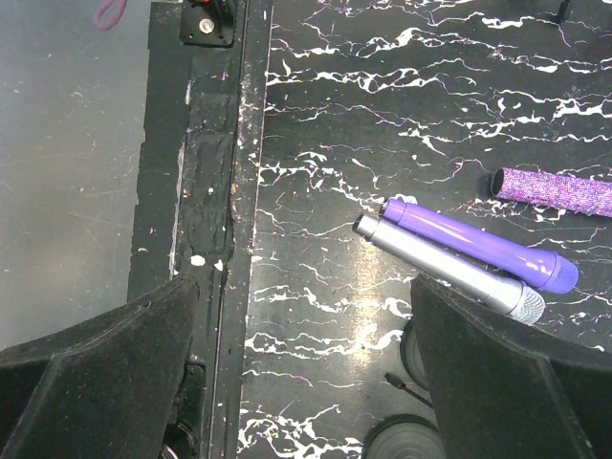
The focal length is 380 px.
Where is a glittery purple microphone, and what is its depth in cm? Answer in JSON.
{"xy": [579, 195], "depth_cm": 43.6}
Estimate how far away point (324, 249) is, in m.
0.47
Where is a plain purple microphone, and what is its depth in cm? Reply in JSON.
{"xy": [545, 270], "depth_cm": 42.6}
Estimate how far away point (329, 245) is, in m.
0.47
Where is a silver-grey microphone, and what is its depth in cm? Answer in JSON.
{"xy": [509, 296], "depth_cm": 42.6}
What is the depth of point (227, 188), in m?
0.48
